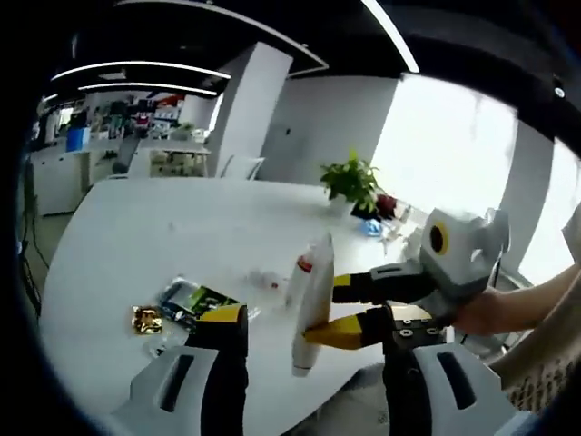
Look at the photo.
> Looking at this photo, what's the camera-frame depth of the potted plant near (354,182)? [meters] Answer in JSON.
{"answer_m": 1.03}
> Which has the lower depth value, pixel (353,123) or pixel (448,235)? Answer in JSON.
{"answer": "pixel (448,235)"}
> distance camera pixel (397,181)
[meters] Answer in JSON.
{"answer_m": 2.15}
